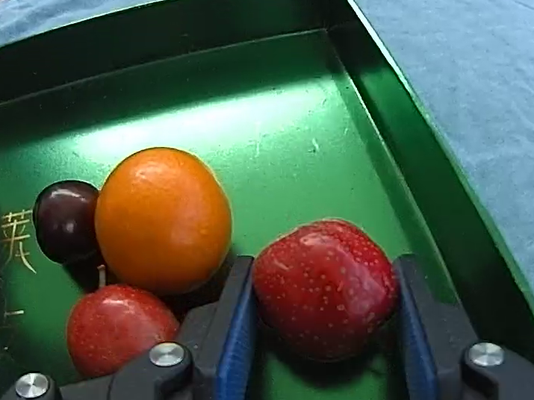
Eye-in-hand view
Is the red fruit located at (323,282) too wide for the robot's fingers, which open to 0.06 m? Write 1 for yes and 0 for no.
0
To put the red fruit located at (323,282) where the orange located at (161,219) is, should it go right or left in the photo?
left
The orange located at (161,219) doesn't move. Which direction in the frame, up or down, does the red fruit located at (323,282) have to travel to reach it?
up
